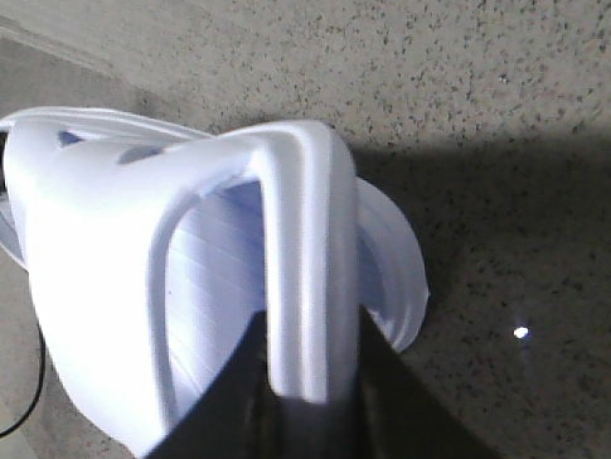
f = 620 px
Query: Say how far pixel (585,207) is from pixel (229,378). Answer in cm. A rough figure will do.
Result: about 15 centimetres
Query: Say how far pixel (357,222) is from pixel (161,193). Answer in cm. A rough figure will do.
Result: about 5 centimetres
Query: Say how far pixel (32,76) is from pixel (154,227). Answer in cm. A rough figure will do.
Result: about 75 centimetres
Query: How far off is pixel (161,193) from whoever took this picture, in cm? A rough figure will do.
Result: about 13 centimetres
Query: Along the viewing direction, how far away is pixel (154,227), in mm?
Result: about 129 millimetres
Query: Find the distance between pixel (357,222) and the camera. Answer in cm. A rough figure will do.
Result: about 11 centimetres
